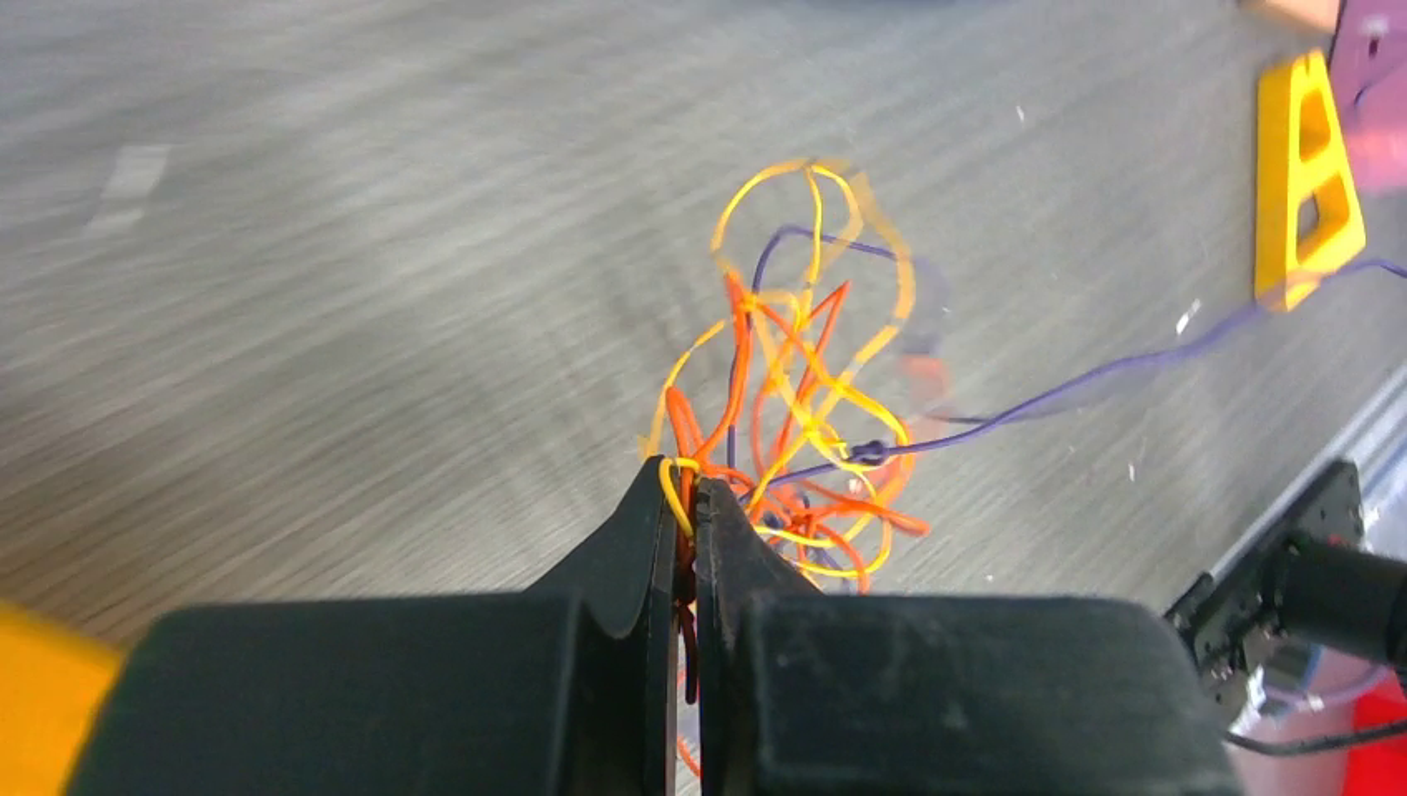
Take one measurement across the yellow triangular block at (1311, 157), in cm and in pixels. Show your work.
True size ≈ 13.0 cm
Edge pixels: (1309, 293), (1314, 52)
Apparent size = √((1314 − 1309)² + (293 − 52)²) = 241 px
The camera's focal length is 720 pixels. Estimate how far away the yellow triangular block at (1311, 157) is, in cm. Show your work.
Depth = focal length × true size ÷ apparent size = 720 × 13.0 ÷ 241 = 38.8 cm
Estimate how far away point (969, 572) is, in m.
0.322
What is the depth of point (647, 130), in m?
0.227
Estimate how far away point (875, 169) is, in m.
0.271
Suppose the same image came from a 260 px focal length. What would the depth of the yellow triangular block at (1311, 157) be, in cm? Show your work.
Depth = focal length × true size ÷ apparent size = 260 × 13.0 ÷ 241 = 14.0 cm
